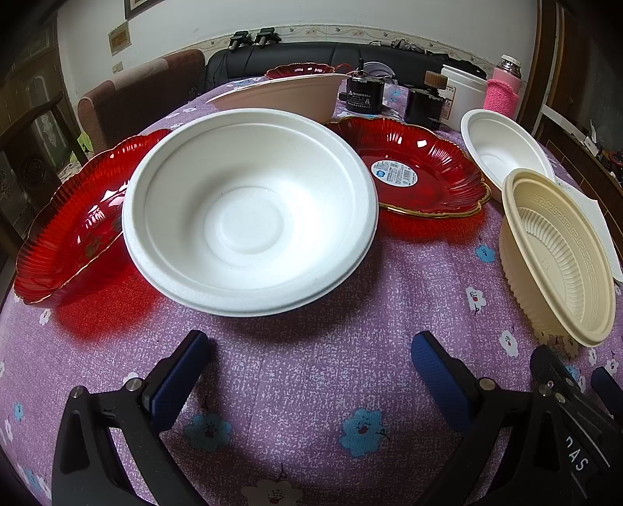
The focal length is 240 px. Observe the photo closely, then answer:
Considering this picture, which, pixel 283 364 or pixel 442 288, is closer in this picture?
pixel 283 364

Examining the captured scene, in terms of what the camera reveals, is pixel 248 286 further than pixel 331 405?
Yes

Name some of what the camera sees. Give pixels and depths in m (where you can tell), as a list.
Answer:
- cream ribbed bowl (560, 257)
- large white foam bowl (248, 213): 0.145 m
- small red plate (300, 69): 0.460 m

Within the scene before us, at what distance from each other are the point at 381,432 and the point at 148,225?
0.15 m

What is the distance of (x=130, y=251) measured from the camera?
0.08 metres

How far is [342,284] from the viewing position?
130 millimetres

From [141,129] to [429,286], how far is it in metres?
1.50

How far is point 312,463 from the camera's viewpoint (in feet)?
0.25

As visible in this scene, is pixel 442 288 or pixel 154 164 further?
pixel 442 288

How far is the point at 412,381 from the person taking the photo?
9.7 cm

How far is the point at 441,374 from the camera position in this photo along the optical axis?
75 millimetres

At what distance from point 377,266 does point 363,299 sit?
24mm

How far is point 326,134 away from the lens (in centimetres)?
13.1

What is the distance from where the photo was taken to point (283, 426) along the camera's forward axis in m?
0.09

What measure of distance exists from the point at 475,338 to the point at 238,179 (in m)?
0.18

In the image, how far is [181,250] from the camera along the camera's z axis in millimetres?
114

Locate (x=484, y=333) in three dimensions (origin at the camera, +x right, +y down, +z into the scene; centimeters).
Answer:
(10.3, 4.2, 10.9)

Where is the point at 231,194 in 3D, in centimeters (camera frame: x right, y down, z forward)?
(-5.2, -4.5, 14.8)
